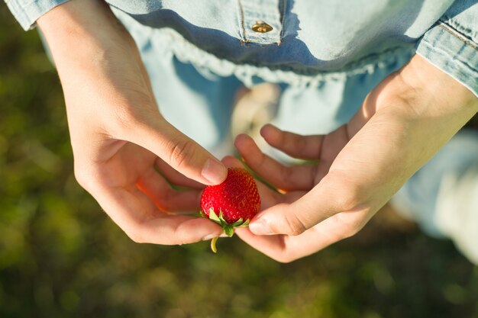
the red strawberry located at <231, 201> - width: 0.03 meters
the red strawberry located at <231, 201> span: 0.04 meters
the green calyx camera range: 0.36 meters
